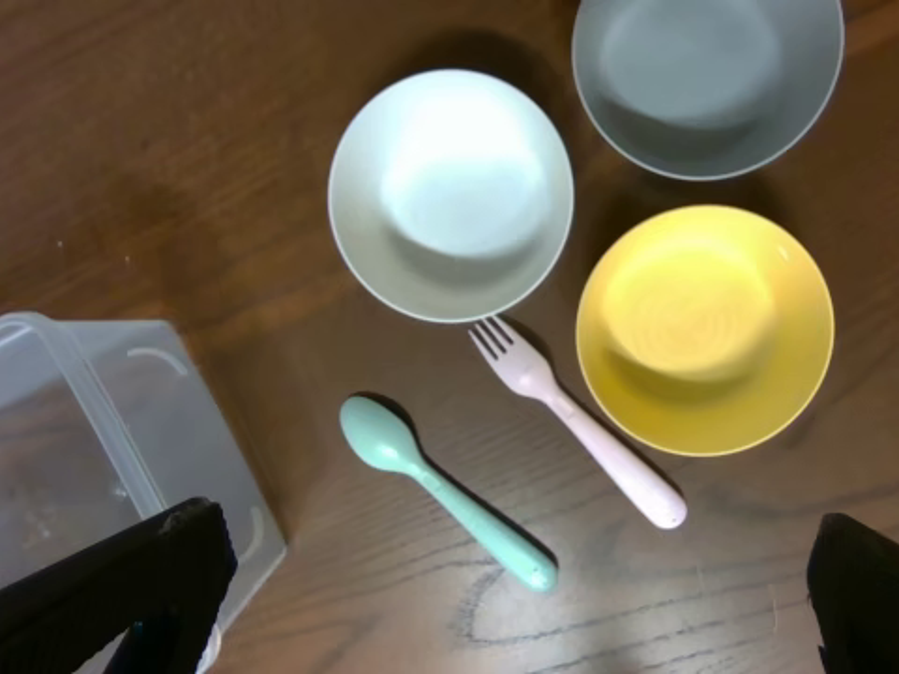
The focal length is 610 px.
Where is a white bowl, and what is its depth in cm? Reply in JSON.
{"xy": [452, 188], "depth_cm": 33.5}
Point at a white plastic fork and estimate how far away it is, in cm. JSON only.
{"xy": [514, 358], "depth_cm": 33.5}
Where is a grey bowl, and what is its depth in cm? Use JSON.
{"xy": [707, 73], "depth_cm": 31.4}
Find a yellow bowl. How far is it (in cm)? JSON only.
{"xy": [707, 307], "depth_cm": 32.7}
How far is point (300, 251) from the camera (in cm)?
35.0
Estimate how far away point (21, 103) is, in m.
0.358
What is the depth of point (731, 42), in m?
0.311
